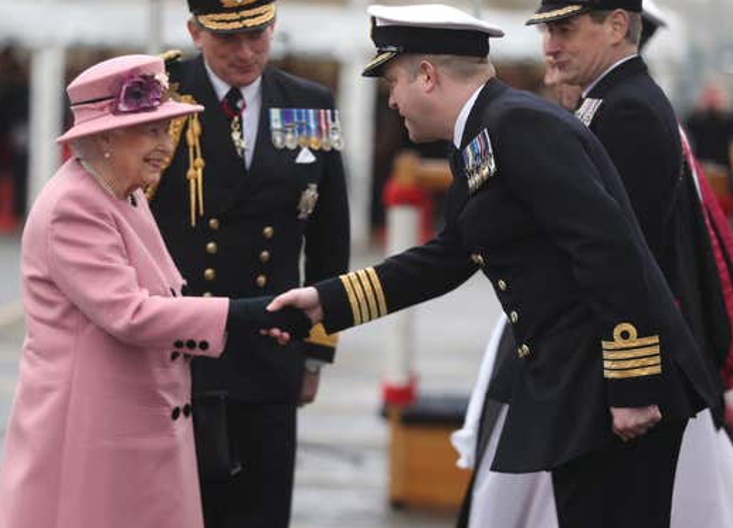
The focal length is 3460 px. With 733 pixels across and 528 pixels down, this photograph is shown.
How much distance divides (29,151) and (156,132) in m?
34.9

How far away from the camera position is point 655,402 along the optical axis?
24.5 ft

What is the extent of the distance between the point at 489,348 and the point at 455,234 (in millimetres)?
1018

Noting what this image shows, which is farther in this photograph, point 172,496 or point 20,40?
point 20,40

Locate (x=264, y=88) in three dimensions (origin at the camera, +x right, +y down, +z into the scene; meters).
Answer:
(-0.29, -0.49, 9.72)

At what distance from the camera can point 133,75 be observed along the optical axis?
7802 millimetres

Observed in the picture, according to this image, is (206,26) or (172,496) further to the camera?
(206,26)

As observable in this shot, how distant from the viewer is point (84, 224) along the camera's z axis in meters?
7.59

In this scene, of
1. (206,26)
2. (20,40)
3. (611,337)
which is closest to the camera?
(611,337)

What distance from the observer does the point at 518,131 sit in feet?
24.7

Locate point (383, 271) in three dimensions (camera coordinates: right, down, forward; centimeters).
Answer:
(4, 2, 873)

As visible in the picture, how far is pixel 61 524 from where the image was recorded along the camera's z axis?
7628 millimetres

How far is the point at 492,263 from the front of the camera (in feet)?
25.8

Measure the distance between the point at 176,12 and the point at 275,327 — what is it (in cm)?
3192

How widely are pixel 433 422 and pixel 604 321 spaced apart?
6068 millimetres

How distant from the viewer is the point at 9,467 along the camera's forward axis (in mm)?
7760

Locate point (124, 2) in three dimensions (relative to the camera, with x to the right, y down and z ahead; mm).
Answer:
(-2859, -3085, 40730)

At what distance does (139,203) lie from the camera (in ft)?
26.7

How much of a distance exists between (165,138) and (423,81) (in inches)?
24.2

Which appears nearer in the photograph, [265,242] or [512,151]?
[512,151]

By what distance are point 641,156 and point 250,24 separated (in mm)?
1250

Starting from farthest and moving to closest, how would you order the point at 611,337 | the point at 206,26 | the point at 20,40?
the point at 20,40 → the point at 206,26 → the point at 611,337

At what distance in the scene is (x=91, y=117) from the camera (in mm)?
7797
